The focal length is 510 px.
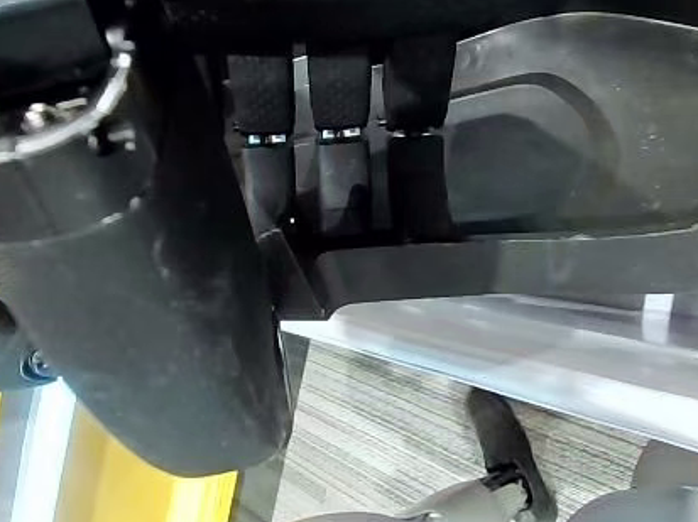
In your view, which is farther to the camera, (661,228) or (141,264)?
(661,228)

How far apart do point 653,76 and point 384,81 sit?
0.076 m

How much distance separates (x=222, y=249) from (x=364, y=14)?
37mm

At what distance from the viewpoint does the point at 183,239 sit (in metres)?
0.061

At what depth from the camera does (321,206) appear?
4.52 inches

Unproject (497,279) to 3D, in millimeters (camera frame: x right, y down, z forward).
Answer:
(30, 3, 109)

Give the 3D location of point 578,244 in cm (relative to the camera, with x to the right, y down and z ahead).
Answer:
(4.3, -0.4, 10.4)

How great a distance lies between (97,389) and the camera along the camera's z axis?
72mm

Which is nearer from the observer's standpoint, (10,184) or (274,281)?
(10,184)

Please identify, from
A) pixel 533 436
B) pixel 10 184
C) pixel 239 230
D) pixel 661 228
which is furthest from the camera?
pixel 533 436

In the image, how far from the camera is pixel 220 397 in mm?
80

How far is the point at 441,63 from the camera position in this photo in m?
0.104

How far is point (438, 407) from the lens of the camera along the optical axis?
2.757 feet

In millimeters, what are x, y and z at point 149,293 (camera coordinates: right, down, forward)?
(-25, 4, 61)

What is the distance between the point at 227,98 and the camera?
10.8 centimetres

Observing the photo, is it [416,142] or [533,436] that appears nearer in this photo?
[416,142]

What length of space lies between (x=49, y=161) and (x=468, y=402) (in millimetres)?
827

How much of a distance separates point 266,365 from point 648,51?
5.03 inches

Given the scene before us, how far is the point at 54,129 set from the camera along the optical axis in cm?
4.6

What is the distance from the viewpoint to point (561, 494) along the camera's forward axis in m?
0.737

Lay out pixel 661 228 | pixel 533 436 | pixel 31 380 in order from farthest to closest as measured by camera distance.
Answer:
pixel 533 436, pixel 31 380, pixel 661 228
